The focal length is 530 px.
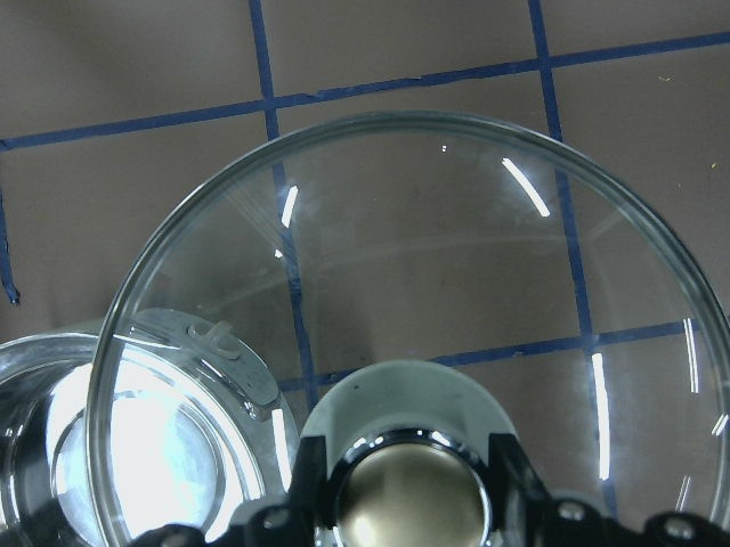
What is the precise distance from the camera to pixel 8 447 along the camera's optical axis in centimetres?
39.0

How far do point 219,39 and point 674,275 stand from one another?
40.3 centimetres

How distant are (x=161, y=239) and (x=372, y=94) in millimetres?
296

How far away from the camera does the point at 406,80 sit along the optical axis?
445 millimetres

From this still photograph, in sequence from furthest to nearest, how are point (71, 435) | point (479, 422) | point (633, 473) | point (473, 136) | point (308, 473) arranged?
point (633, 473) → point (71, 435) → point (473, 136) → point (479, 422) → point (308, 473)

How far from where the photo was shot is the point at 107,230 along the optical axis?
17.52 inches

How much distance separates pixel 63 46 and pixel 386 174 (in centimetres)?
30.0

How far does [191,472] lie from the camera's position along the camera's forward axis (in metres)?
0.35

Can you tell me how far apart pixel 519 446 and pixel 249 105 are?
383 mm

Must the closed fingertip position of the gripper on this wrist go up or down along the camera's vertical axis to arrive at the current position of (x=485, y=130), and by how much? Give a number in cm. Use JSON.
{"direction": "up", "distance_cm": 11.0}

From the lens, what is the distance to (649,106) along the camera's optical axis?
1.448 feet

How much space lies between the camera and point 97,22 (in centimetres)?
44.7

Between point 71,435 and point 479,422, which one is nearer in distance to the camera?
point 479,422

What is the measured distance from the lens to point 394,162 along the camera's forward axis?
16.40 inches

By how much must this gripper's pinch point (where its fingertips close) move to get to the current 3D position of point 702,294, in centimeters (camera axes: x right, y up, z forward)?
(10.5, 5.1, 2.5)

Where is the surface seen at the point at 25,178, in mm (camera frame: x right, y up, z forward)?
(-294, 78, 446)

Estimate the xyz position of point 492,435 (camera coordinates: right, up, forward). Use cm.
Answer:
(3.5, -4.8, 15.2)

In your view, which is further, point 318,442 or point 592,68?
point 592,68

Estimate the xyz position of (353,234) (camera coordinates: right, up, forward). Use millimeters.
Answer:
(-15, 29, 422)

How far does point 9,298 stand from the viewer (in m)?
0.44

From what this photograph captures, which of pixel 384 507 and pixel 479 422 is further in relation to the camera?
pixel 479 422

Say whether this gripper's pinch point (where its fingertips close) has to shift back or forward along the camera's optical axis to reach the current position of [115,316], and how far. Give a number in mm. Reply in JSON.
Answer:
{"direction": "forward", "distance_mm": 35}

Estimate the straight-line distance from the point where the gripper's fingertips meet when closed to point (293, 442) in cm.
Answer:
16.4

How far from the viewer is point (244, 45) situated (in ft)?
1.46

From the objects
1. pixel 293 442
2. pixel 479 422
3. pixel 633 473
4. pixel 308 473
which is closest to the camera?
pixel 308 473

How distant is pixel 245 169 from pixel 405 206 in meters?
0.24

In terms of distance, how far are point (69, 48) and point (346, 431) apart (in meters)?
0.46
